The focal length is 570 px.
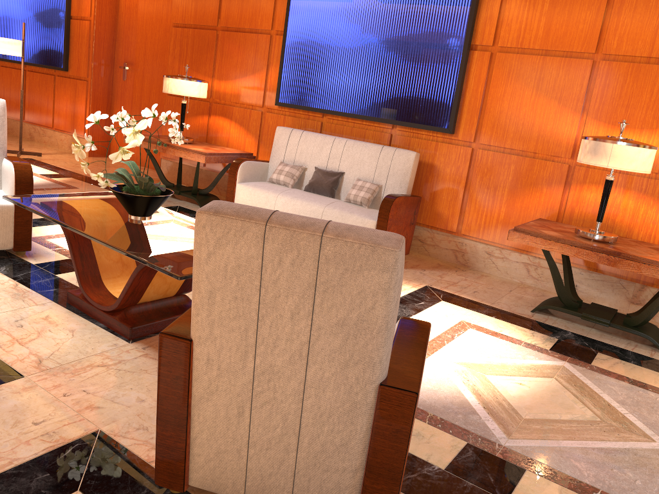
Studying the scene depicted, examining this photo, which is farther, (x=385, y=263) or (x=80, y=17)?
(x=80, y=17)

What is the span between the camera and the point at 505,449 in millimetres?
2297

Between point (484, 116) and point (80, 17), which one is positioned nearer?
point (484, 116)

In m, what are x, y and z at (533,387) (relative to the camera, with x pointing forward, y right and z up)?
(2.89, 1.03, -0.83)

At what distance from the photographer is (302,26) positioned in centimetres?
569

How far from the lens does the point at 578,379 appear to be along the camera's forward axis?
3.07 metres

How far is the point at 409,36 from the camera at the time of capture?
5.06 metres

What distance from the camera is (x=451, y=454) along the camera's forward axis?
2.21 m

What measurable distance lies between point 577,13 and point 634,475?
3.39 m

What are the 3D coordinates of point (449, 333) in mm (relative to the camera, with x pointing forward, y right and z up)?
(3449, 726, -661)

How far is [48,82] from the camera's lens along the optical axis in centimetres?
836

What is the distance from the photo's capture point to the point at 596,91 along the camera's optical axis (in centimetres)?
431

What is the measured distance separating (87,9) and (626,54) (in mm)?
6687

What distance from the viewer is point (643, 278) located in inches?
168

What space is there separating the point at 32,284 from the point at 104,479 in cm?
182

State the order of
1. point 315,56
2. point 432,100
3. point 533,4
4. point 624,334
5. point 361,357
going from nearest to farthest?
1. point 361,357
2. point 624,334
3. point 533,4
4. point 432,100
5. point 315,56

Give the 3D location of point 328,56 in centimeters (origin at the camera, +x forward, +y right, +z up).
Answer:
(555, -1, 164)

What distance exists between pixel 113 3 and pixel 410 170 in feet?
17.5

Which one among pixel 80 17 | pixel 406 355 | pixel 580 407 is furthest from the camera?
pixel 80 17

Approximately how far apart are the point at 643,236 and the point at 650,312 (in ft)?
2.66

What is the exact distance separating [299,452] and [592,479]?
1.28 meters

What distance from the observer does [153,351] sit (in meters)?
2.68

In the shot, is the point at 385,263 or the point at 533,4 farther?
the point at 533,4
